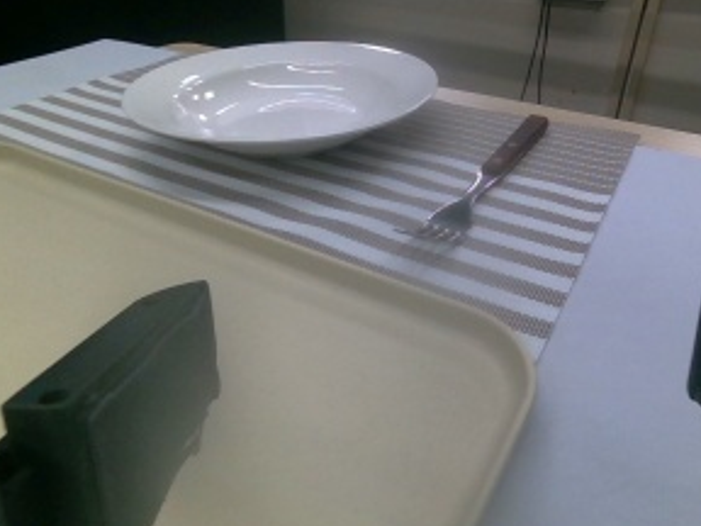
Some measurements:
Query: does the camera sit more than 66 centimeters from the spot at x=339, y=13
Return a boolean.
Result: True
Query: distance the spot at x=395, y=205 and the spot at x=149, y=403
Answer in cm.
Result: 23.6 centimeters
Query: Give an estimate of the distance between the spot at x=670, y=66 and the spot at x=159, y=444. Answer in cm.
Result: 153.0 centimeters
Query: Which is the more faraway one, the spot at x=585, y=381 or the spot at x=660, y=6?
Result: The spot at x=660, y=6
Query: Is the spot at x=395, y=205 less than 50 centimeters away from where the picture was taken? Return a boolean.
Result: True
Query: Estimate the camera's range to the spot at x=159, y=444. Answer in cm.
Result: 7.4 centimeters
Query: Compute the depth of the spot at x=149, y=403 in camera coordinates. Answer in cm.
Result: 7.2 centimeters
